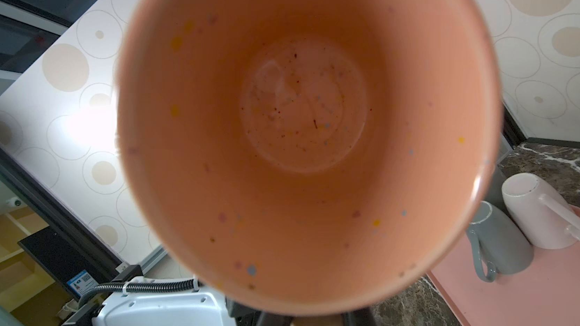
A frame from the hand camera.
How far does the camera sit from the grey mug at (498, 244)? -> ~39.5 centimetres
will need to grip the white mug at (538, 216), how wide is it -> ~8.1 centimetres
Tell me the distance between the grey mug at (498, 244) and the white mug at (538, 216). -> ~7.3 centimetres
